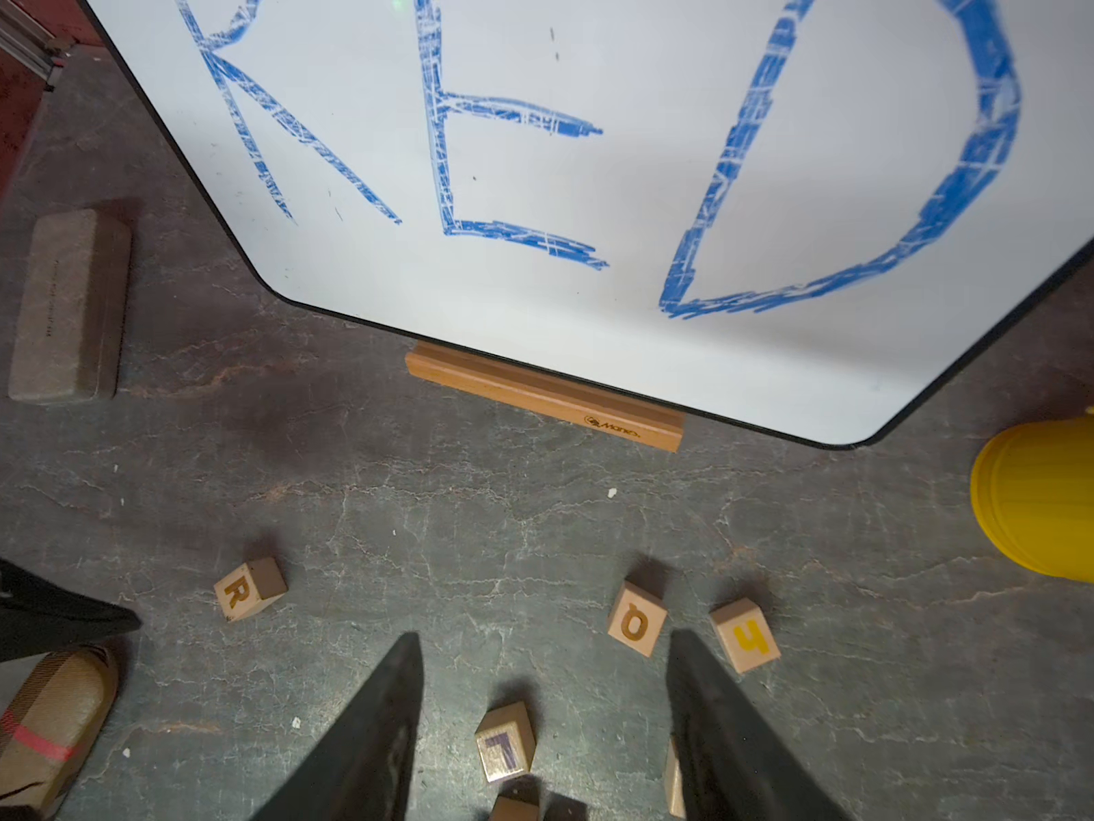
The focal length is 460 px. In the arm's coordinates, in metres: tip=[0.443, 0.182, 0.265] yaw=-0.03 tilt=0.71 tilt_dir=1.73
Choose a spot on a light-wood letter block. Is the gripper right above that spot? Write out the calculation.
Light-wood letter block: at (738, 620)
Spot straight below the gripper: (596, 560)
Offset right in the picture ≈ 0.089 m
Offset up in the picture ≈ -0.030 m
Picture right, in the arm's axes = (cos(yaw), sin(yaw)) = (cos(-0.03), sin(-0.03)) = (1.000, -0.030)
Picture up, in the arm's axes = (-sin(yaw), cos(yaw)) = (0.030, 1.000)
Move = offset right × picture right + offset up × picture up = 0.089 × (1.000, -0.030) + (-0.030) × (0.030, 1.000) = (0.088, -0.033) m
Goal = tip + move = (0.443, 0.182) + (0.088, -0.033) = (0.531, 0.149) m
Length of the move = √(0.088² + (-0.033)²) = 0.094 m
Lined up (within 0.02 m)? 0.094 ≥ 0.02, so no
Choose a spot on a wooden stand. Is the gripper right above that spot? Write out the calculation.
Wooden stand: at (505, 383)
Spot straight below the gripper: (596, 560)
Offset right in the picture ≈ -0.056 m
Offset up in the picture ≈ 0.107 m
Picture right, in the arm's axes = (cos(yaw), sin(yaw)) = (cos(-0.03), sin(-0.03)) = (1.000, -0.030)
Picture up, in the arm's axes = (-sin(yaw), cos(yaw)) = (0.030, 1.000)
Move = offset right × picture right + offset up × picture up = -0.056 × (1.000, -0.030) + 0.107 × (0.030, 1.000) = (-0.053, 0.109) m
Goal = tip + move = (0.443, 0.182) + (-0.053, 0.109) = (0.390, 0.291) m
Length of the move = √((-0.053)² + 0.109²) = 0.121 m
Lined up (within 0.02 m)? 0.121 ≥ 0.02, so no
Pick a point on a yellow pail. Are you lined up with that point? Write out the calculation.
Yellow pail: at (1075, 483)
Spot straight below the gripper: (596, 560)
Offset right in the picture ≈ 0.254 m
Offset up in the picture ≈ 0.047 m
Picture right, in the arm's axes = (cos(yaw), sin(yaw)) = (cos(-0.03), sin(-0.03)) = (1.000, -0.030)
Picture up, in the arm's axes = (-sin(yaw), cos(yaw)) = (0.030, 1.000)
Move = offset right × picture right + offset up × picture up = 0.254 × (1.000, -0.030) + 0.047 × (0.030, 1.000) = (0.255, 0.039) m
Goal = tip + move = (0.443, 0.182) + (0.255, 0.039) = (0.698, 0.221) m
Length of the move = √(0.255² + 0.039²) = 0.258 m
Lined up (within 0.02 m)? 0.258 ≥ 0.02, so no
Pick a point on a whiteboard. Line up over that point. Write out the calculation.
Whiteboard: at (729, 209)
Spot straight below the gripper: (596, 560)
Offset right in the picture ≈ 0.063 m
Offset up in the picture ≈ 0.142 m
Picture right, in the arm's axes = (cos(yaw), sin(yaw)) = (cos(-0.03), sin(-0.03)) = (1.000, -0.030)
Picture up, in the arm's axes = (-sin(yaw), cos(yaw)) = (0.030, 1.000)
Move = offset right × picture right + offset up × picture up = 0.063 × (1.000, -0.030) + 0.142 × (0.030, 1.000) = (0.067, 0.140) m
Goal = tip + move = (0.443, 0.182) + (0.067, 0.140) = (0.510, 0.322) m
Length of the move = √(0.067² + 0.140²) = 0.155 m
Lined up before the move (within 0.02 m)? 0.155 ≥ 0.02, so no
